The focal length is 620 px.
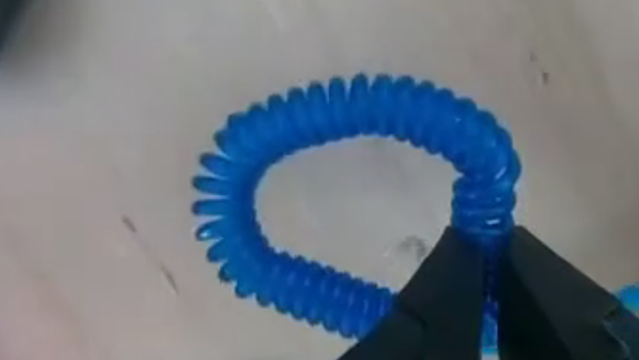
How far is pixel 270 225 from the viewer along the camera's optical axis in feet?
0.499

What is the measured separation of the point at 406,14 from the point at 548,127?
39 mm

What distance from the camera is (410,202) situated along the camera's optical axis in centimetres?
14.2

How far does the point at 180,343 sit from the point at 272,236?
0.042 metres

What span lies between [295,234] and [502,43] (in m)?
0.066

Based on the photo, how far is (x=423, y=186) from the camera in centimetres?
14.0

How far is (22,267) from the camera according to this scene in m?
0.171

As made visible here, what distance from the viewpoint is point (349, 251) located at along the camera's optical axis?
0.150 m

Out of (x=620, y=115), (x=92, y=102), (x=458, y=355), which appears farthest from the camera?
(x=92, y=102)

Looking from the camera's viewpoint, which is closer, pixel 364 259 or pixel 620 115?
pixel 620 115

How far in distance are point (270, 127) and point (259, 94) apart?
37mm

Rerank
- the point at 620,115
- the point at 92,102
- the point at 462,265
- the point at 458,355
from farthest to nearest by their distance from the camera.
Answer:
the point at 92,102
the point at 620,115
the point at 462,265
the point at 458,355

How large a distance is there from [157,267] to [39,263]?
31mm

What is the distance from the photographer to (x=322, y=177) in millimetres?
145

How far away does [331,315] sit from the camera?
113 millimetres

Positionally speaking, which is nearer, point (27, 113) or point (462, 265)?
point (462, 265)

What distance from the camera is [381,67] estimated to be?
0.434 ft

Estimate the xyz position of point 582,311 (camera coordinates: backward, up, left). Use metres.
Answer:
(-0.070, -0.016, -0.031)

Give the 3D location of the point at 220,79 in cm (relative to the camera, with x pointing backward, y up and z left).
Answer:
(-14.1, 2.2, 2.1)

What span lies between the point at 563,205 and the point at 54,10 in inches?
4.72

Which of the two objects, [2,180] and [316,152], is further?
[2,180]

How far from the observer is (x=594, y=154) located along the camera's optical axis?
12.9cm

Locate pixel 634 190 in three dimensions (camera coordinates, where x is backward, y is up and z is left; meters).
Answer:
(-0.130, -0.003, -0.071)
